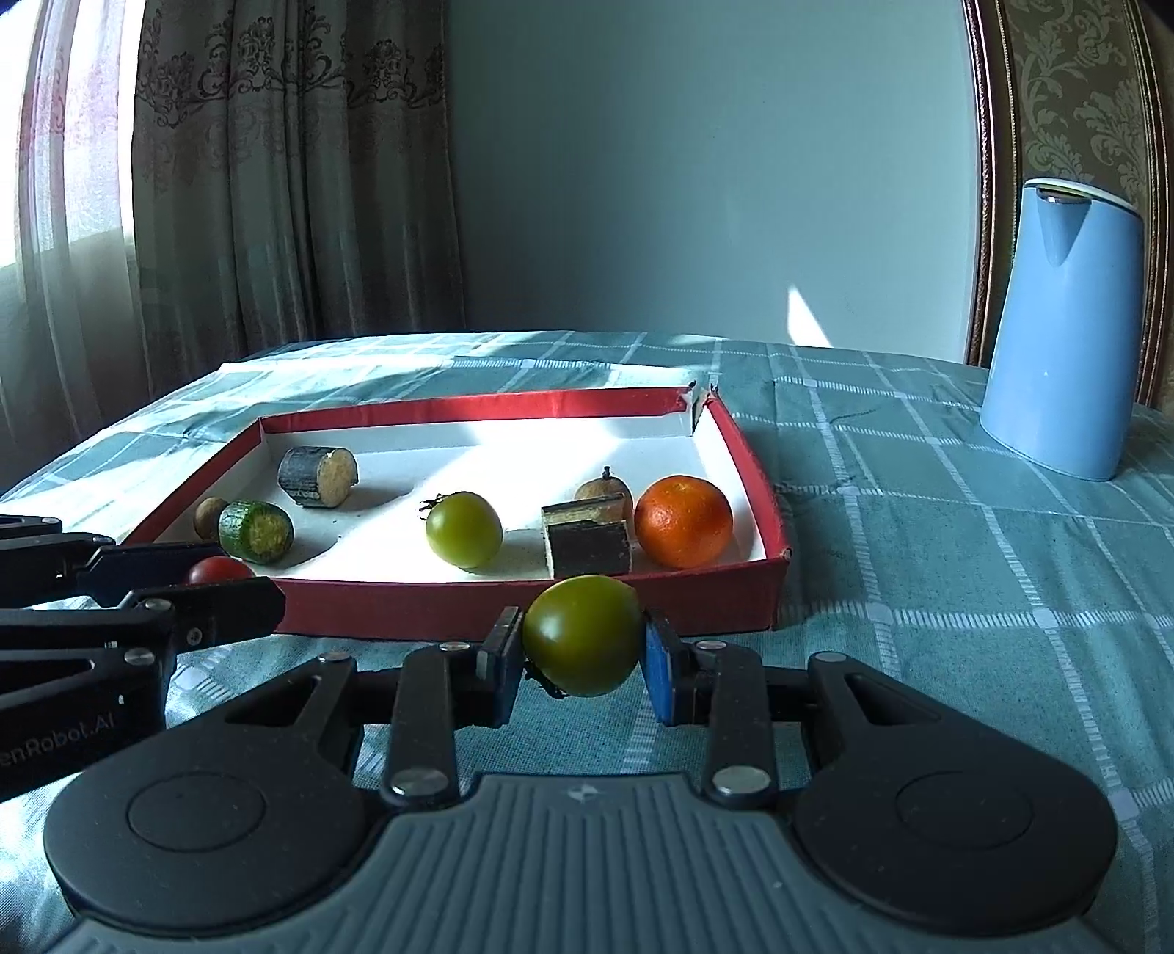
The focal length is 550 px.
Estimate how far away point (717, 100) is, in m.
0.891
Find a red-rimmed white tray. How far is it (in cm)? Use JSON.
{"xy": [486, 439], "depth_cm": 36.2}
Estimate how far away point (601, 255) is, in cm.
117.7
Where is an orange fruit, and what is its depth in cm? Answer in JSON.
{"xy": [682, 514], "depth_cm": 22.9}
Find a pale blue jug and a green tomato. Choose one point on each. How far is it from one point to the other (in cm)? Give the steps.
Pale blue jug: pixel (1049, 392), depth ≈ 30.9 cm
Green tomato: pixel (585, 627), depth ≈ 12.5 cm
Offset across the image ≈ 38.1 cm
Depth offset = 30.9 − 12.5 = 18.4 cm
Straight-line distance = √(offset across the image² + depth offset²) = √(38.1² + 18.4²) = 42.3 cm
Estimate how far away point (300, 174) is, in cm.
90.3
